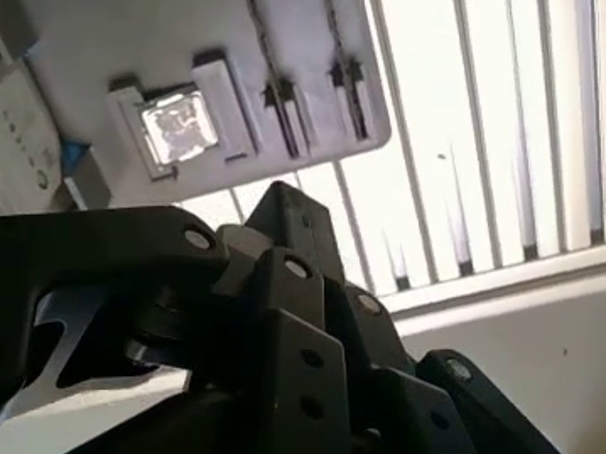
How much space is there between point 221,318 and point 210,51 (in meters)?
0.25

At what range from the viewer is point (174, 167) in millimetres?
364

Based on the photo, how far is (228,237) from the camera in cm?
12.6

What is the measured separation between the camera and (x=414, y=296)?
42.7cm

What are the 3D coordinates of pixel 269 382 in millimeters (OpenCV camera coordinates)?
(-4, 19, 82)

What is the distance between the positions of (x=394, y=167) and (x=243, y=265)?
0.28 metres

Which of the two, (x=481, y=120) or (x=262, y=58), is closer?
(x=262, y=58)

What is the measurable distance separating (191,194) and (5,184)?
11.2 cm

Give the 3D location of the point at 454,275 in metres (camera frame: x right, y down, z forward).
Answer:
(0.095, 0.031, 0.423)

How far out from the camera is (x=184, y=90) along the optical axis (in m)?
0.34

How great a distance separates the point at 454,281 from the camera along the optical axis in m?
0.42

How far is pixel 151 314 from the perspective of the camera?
10.4 cm

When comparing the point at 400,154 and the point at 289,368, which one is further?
the point at 400,154

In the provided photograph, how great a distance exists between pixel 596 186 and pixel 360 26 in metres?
0.17

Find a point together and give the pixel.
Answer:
(279, 198)

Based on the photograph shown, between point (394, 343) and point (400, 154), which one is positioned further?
point (400, 154)

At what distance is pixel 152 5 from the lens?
1.058ft

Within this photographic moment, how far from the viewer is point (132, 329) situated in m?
0.10
